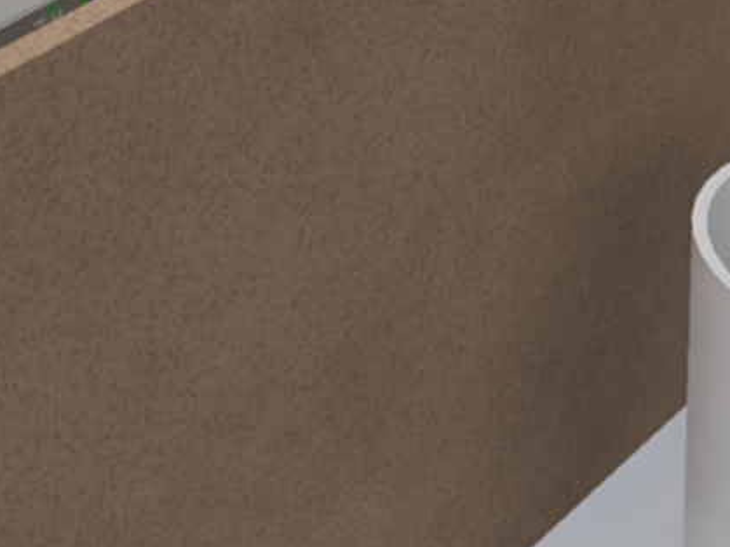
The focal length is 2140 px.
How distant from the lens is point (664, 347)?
1.890ft

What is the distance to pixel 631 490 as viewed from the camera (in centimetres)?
57.8

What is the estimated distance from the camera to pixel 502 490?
0.53m

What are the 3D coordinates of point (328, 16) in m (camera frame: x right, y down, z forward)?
(-0.006, -0.045, 0.377)

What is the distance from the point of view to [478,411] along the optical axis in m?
0.50

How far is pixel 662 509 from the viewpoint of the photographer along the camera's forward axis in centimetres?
57.2

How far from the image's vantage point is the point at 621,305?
0.54 metres

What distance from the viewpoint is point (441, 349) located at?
0.47 metres

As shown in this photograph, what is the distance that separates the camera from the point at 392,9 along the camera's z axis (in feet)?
1.29

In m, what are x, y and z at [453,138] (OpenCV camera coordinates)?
(0.018, -0.027, 0.433)

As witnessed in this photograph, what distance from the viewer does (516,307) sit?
49.0 centimetres
